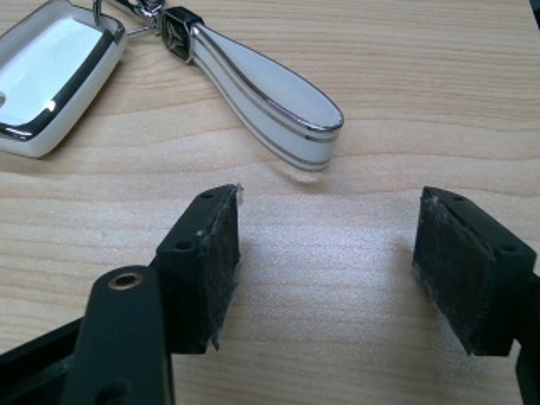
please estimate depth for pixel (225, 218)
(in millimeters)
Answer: That's 84 millimeters.
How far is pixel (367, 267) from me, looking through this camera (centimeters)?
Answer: About 10.6 centimeters.
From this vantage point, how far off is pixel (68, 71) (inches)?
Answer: About 5.3 inches from the camera.
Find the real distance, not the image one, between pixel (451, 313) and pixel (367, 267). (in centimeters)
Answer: approx 3.3 centimeters
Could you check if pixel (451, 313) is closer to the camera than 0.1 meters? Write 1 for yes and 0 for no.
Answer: 1
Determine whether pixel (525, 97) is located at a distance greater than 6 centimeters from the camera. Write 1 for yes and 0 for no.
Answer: 1
